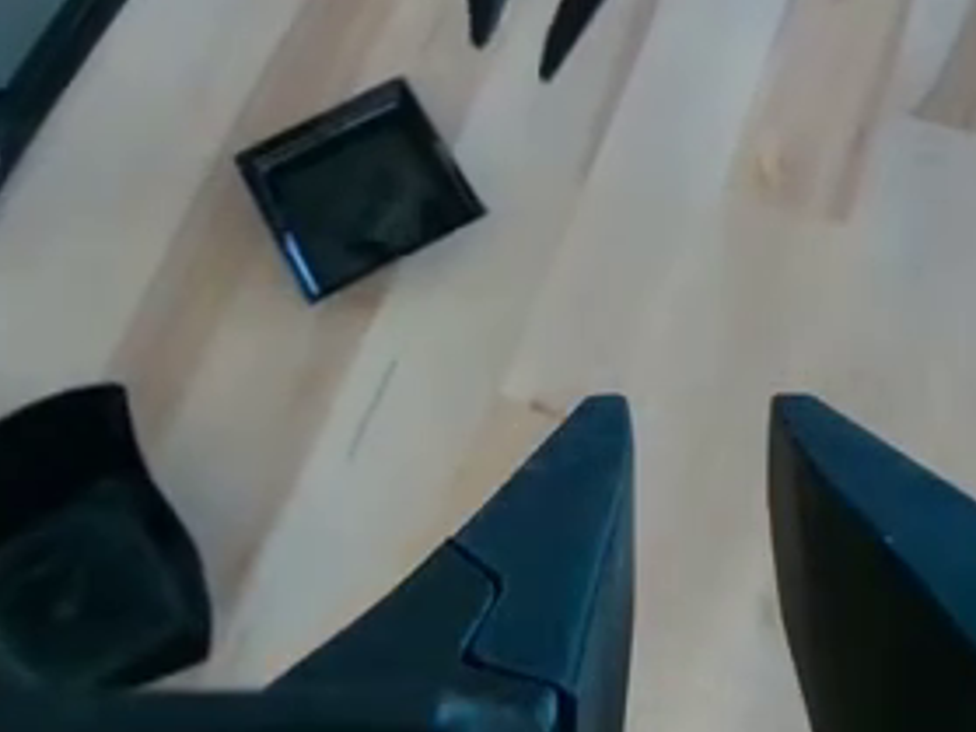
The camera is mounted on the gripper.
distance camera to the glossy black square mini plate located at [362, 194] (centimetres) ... 37.0
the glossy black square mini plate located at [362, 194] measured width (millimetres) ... 61
